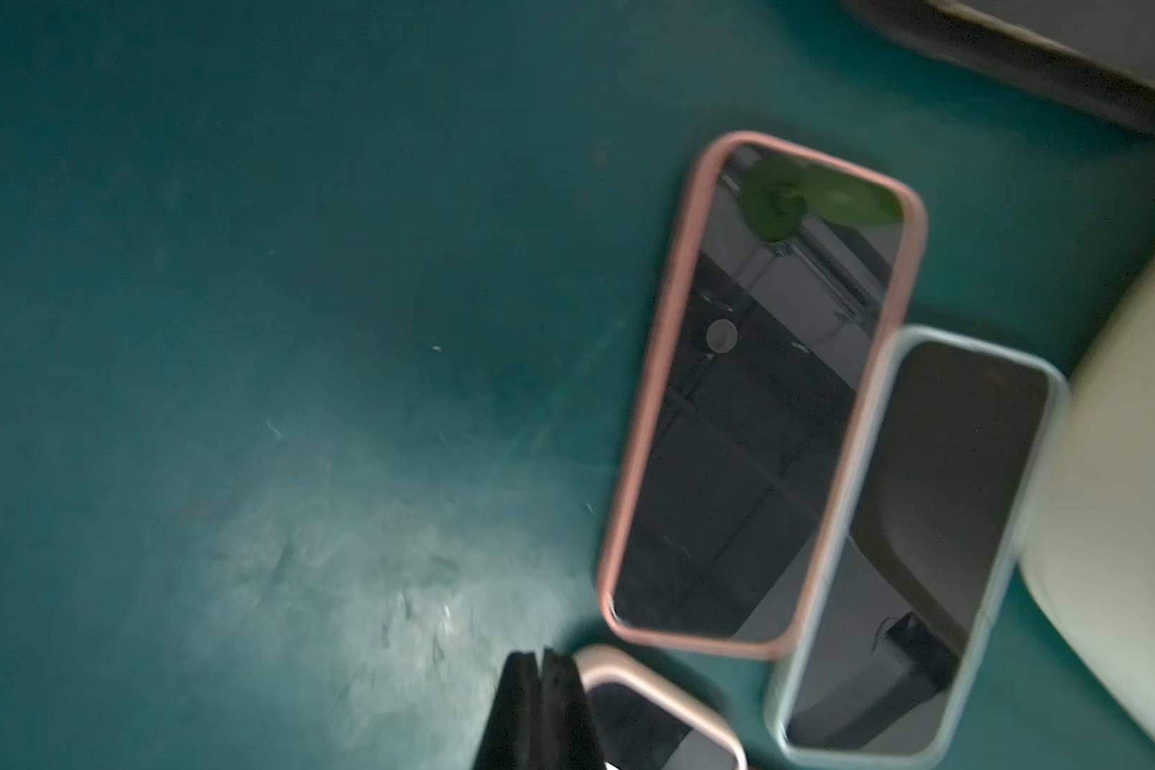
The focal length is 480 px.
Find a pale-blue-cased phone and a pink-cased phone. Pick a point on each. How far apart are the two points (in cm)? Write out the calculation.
Pale-blue-cased phone: at (916, 547), depth ≈ 16.9 cm
Pink-cased phone: at (753, 399), depth ≈ 15.5 cm
Difference across the image ≈ 8.1 cm
Depth difference = 16.9 − 15.5 = 1.4 cm
Straight-line distance = √(difference across the image² + depth difference²) = √(8.1² + 1.4²) = 8.2 cm
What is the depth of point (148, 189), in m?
0.125
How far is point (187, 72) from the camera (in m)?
0.122
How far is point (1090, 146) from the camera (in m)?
0.164
